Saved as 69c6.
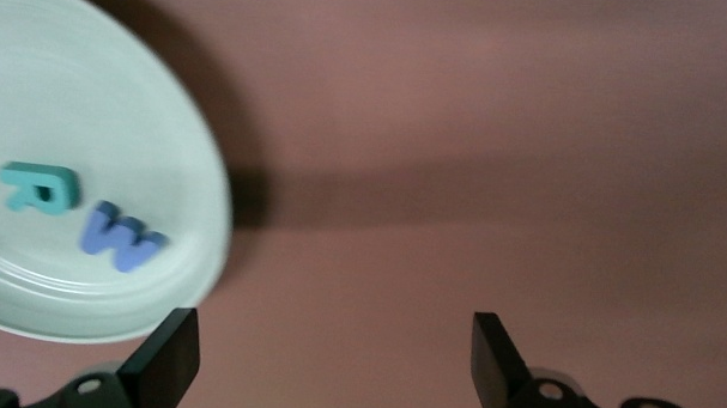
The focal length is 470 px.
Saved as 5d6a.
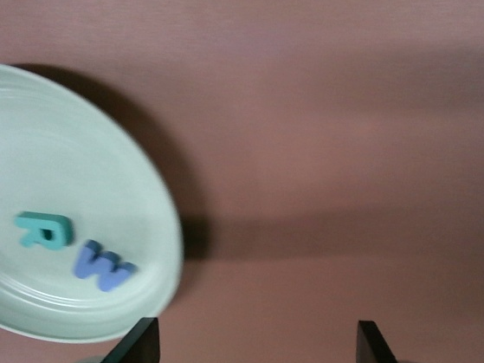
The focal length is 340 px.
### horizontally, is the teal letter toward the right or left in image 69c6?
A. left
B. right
A

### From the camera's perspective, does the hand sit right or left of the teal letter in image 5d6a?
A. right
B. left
A

